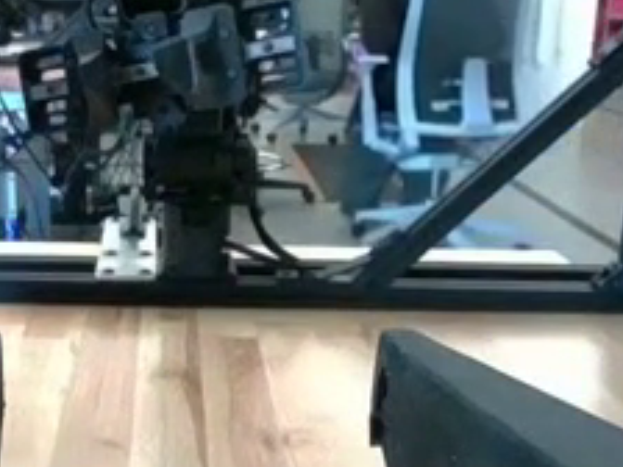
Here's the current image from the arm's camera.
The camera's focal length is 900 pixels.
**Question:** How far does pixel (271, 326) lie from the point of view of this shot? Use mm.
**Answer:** 702 mm

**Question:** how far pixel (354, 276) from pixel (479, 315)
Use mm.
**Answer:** 103 mm

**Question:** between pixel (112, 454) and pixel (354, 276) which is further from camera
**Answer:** pixel (354, 276)

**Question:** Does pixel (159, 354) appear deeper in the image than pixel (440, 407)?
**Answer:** yes

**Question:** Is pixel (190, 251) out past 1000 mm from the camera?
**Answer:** no

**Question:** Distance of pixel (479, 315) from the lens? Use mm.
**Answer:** 764 mm

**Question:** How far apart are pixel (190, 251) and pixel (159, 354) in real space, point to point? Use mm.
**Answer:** 122 mm

